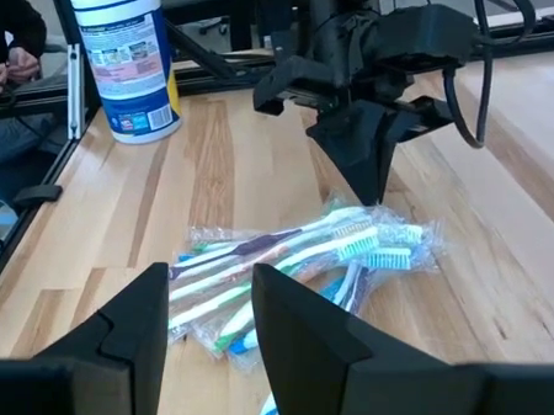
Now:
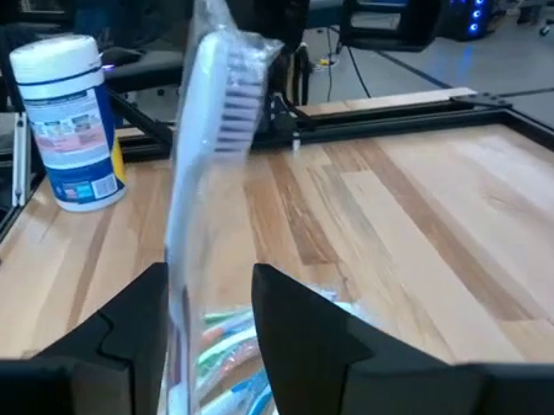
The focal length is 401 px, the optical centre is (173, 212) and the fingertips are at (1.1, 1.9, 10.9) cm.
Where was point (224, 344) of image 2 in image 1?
[293, 259]
